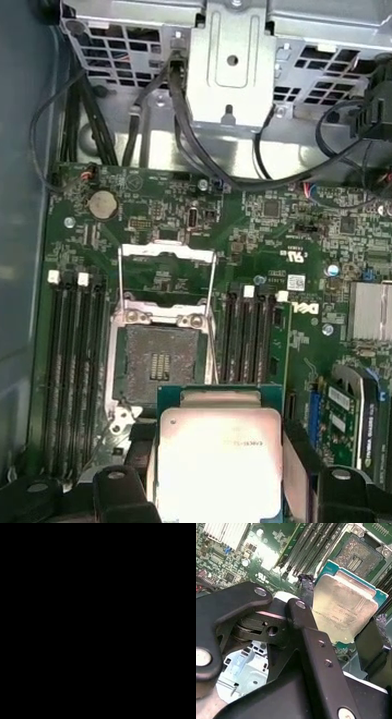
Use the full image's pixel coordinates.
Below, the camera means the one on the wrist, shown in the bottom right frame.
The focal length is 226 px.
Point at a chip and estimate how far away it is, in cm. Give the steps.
Position in the image: (344, 607)
Edge pixels: (313, 589), (367, 623)
Apparent size = √((367 − 313)² + (623 − 589)²) = 64 px
True size ≈ 4.2 cm
Distance from the camera = focal length × true size ÷ apparent size = 226 × 4.2 ÷ 64 = 14.8 cm
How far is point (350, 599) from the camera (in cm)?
14.0
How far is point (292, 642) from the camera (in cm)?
9.3
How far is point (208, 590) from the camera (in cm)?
32.3
